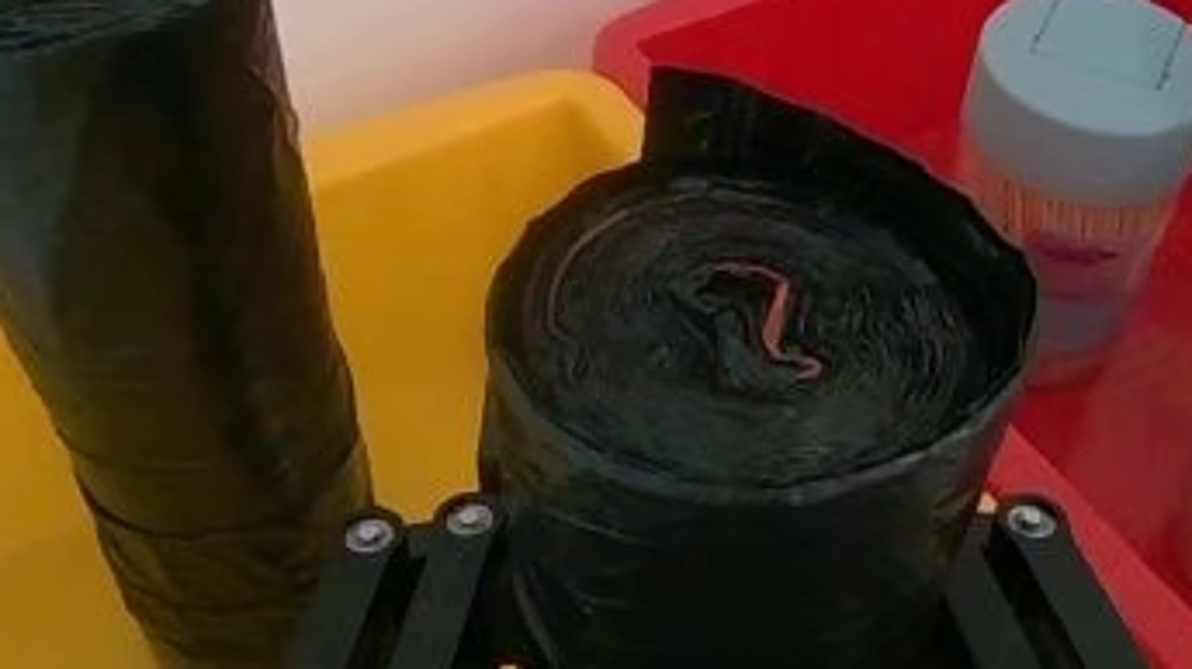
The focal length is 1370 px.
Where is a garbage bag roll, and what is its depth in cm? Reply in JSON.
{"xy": [739, 386], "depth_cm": 11.7}
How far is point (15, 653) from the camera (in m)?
0.27
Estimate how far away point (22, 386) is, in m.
0.26
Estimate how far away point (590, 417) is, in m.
0.11
